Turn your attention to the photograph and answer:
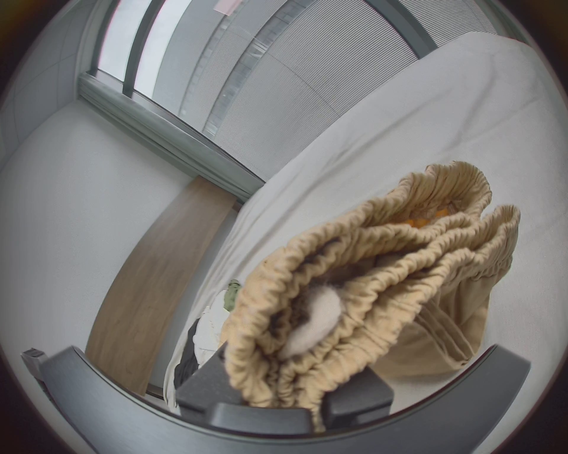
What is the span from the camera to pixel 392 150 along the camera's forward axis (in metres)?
0.216

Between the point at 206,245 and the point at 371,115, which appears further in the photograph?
the point at 206,245

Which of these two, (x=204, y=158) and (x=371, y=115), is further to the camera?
(x=204, y=158)

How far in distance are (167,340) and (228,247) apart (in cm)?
62.8

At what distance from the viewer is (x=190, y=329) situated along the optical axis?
45.9 cm

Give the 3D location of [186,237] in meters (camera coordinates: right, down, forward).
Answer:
(-0.622, 0.065, 0.886)

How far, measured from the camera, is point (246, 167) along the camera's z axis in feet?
3.726

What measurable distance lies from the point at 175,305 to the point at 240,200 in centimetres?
92.1

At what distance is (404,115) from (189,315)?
1.166 metres

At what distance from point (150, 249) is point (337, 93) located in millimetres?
1378

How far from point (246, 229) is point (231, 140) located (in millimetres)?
735

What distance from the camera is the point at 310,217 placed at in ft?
1.041

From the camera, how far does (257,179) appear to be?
111.2cm

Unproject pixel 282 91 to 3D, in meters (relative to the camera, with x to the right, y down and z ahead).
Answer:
(-0.007, -0.779, 0.698)

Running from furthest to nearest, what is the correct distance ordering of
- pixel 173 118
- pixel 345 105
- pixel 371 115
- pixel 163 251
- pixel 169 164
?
pixel 169 164 → pixel 173 118 → pixel 163 251 → pixel 345 105 → pixel 371 115

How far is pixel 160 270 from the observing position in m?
0.715

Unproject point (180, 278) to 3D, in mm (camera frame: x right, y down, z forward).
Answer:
(-600, 295, 761)

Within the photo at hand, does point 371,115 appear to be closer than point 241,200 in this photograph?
Yes

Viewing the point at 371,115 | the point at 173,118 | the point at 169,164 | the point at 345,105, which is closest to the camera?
the point at 371,115

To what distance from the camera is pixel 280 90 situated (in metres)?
0.692

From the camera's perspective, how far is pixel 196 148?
91.3 centimetres

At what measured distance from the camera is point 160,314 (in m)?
0.613

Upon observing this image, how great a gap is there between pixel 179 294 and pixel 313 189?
0.885m
